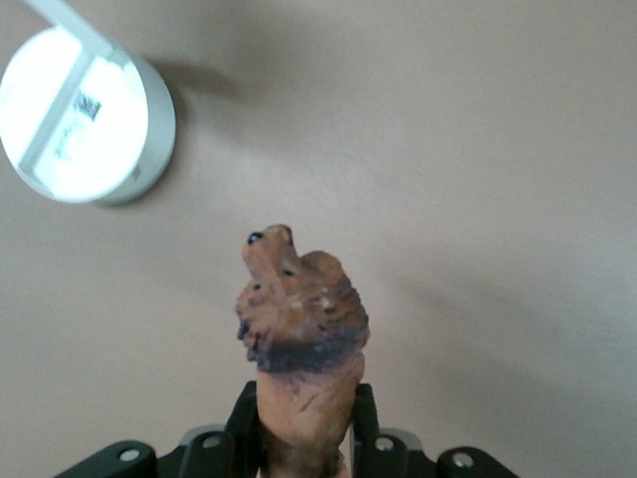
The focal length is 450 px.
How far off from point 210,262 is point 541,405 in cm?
25.6

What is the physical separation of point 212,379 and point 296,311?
0.897 ft

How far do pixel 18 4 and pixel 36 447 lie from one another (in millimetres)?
357

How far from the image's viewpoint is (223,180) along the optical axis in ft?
1.104

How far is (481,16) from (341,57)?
9.6 centimetres

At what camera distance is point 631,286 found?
11.19 inches

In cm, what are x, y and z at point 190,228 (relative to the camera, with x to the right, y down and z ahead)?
(-9.6, -0.8, 34.3)

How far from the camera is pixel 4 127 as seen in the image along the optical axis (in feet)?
1.078

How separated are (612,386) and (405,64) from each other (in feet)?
0.847

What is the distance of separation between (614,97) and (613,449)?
234 mm

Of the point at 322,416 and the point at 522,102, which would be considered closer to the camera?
the point at 322,416

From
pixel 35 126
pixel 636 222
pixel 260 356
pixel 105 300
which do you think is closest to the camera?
pixel 260 356

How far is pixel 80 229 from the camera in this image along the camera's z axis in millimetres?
362

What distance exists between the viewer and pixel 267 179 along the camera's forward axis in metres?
0.330

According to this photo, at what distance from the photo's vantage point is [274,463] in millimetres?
127

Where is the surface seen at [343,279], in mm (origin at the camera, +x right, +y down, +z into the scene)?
(6, 10, 112)

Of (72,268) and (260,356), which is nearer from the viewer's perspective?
(260,356)

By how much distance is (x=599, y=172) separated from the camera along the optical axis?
0.286 meters

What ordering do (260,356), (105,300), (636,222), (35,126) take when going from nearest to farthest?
1. (260,356)
2. (636,222)
3. (35,126)
4. (105,300)

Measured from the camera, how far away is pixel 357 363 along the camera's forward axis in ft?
0.385

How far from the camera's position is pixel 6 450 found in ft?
1.261

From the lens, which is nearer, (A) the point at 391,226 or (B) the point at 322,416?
(B) the point at 322,416

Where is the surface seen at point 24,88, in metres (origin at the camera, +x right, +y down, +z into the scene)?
(-0.205, -0.105, 0.325)
